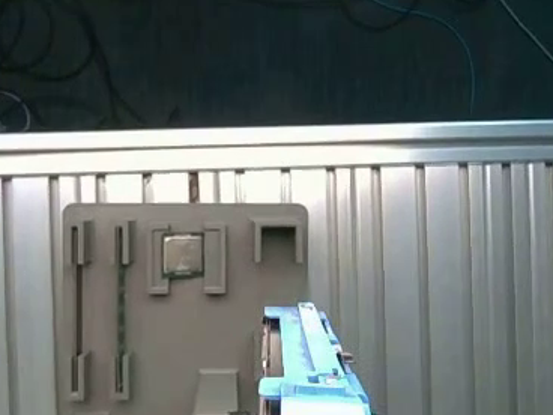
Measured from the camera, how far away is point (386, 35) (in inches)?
54.23

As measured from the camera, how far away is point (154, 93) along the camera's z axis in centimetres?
134.2

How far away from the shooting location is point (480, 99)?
4.564 feet

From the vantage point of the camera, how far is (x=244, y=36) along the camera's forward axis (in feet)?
4.442

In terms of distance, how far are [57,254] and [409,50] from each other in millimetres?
1083

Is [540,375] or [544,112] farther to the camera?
[544,112]

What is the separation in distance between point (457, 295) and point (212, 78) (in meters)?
0.951

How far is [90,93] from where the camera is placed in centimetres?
133.6

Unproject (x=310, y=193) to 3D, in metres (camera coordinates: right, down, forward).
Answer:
(0.030, -0.013, 0.523)

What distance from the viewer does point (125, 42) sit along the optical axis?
1338mm

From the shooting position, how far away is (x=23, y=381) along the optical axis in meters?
0.507

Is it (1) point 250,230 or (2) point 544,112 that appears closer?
(1) point 250,230

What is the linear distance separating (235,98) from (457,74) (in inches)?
20.60

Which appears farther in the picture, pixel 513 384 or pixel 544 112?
pixel 544 112

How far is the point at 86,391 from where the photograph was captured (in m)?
0.489

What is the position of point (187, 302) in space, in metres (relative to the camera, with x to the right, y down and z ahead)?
(-0.076, 0.081, 0.503)

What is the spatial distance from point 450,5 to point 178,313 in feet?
3.794

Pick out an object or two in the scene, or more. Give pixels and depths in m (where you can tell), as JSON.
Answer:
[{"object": "ribbed metal table", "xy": [489, 289], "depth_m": 0.530}, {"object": "grey fixture plate", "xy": [185, 319], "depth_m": 0.503}, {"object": "disk", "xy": [313, 366]}]
